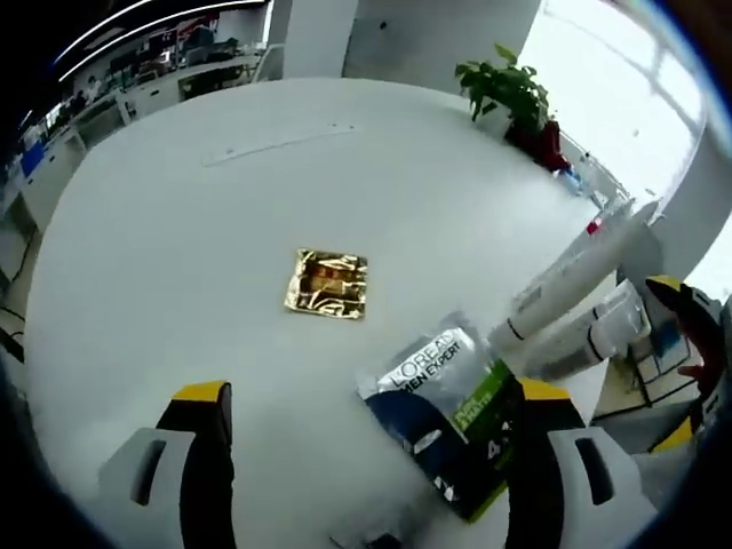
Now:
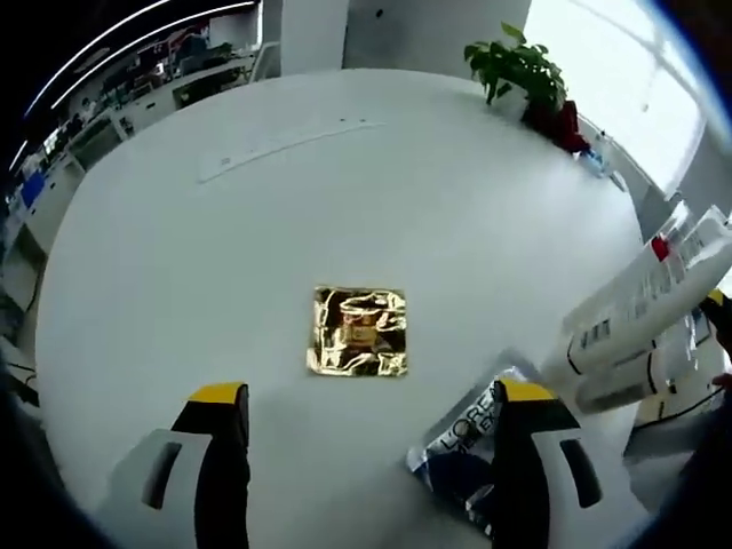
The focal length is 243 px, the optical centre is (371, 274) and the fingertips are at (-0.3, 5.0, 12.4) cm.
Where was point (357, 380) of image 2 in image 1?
[324, 318]
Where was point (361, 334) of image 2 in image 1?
[331, 284]
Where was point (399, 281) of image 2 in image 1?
[366, 252]
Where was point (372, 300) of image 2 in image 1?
[342, 261]
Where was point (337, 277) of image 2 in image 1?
[316, 243]
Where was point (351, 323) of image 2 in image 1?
[323, 275]
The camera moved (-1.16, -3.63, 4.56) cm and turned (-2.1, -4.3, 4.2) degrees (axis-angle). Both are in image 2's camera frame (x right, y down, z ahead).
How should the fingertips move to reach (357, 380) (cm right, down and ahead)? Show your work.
Same point in image 1: (324, 318)
Lens distortion: too large to triangulate
Depth by eye: about 14.0 cm
Right of the camera: about -0.9 cm
Down from the camera: about 6.6 cm
Offset = (right, down, depth) - fingertips = (-0.9, 6.6, 14.0) - (-0.3, 5.0, 12.4) = (-0.6, 1.6, 1.6) cm
Would closing now pinch that exact spot? no
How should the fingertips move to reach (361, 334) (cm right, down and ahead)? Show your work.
Same point in image 1: (331, 284)
Lens distortion: small
With the camera's turn undone = (331, 284) rotated by (2.1, 4.3, -4.2) degrees = (350, 277)
Shift in y = 277 - 334 = -57 px
Pixels from centre = 277 - 274 = 3 px
Depth = (focal length * move down - pixels from centre * move ahead) / shift = (243 * (-3.63) - 3 * 4.56) / (-57) = (-882.09 - 13.68) / (-57) = -895.77 / (-57) = 15.7 cm
Right of the camera = (x - centre x) * depth / focal length = (361 - 371) * 15.7 / 243 = -0.6 cm
Down from the camera = (y - centre y) * depth / focal length = (334 - 274) * 15.7 / 243 = 3.9 cm
Offset = (right, down, depth) - fingertips = (-0.6, 3.9, 15.7) - (-0.3, 5.0, 12.4) = (-0.3, -1.1, 3.3) cm
Would closing now pinch that exact spot? no
